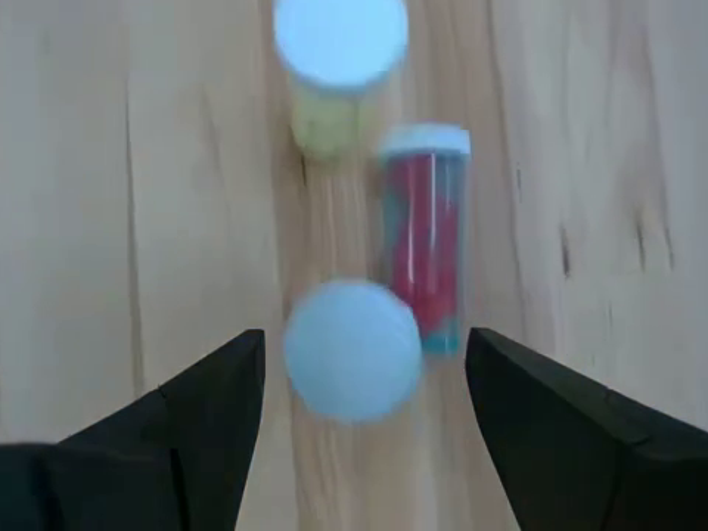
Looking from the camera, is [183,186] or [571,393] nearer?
[571,393]

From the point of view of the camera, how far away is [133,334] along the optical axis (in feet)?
0.465

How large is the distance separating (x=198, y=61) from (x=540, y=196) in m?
0.120

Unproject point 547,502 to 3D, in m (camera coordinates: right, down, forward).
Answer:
(0.030, 0.037, 0.075)

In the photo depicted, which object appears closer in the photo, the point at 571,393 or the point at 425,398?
the point at 571,393

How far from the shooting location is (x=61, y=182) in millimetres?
142

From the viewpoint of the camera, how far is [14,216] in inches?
5.51

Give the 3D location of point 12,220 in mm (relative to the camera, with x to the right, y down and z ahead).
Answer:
(-106, -14, 140)

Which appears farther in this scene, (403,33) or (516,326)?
(516,326)

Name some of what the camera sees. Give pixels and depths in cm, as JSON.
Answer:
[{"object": "red bottle", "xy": [425, 238], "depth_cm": 13.7}, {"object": "white cap", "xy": [351, 351], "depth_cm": 8.8}]

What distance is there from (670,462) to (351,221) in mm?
111

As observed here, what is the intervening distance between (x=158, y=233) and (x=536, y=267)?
121 millimetres

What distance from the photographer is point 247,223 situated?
0.486ft

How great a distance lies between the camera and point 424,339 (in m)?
0.135

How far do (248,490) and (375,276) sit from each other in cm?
7.7

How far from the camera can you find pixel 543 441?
7.6 centimetres

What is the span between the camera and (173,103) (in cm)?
14.8

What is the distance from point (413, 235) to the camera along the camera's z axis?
137 mm
